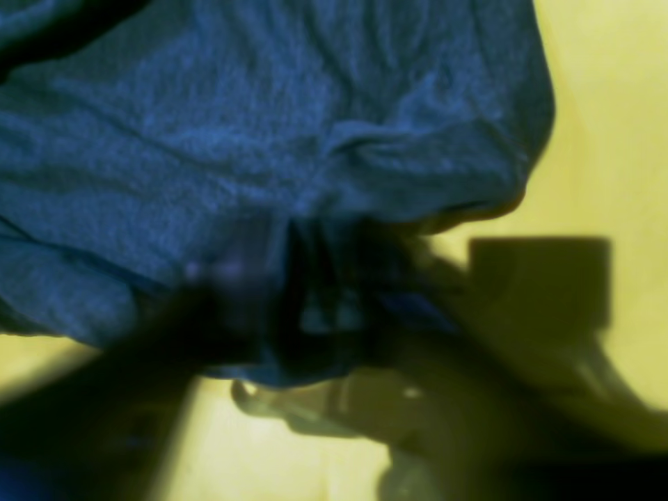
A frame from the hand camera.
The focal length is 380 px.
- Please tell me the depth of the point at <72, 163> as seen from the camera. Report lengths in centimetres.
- approx. 13.6 cm
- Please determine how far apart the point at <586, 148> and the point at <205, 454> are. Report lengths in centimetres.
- approx. 19.1 cm
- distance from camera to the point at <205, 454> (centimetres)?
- approx. 16.1 cm
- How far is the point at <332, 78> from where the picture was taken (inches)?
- approx. 5.0 in
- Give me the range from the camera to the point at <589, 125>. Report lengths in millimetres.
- approx. 138 mm
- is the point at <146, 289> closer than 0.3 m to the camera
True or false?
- true
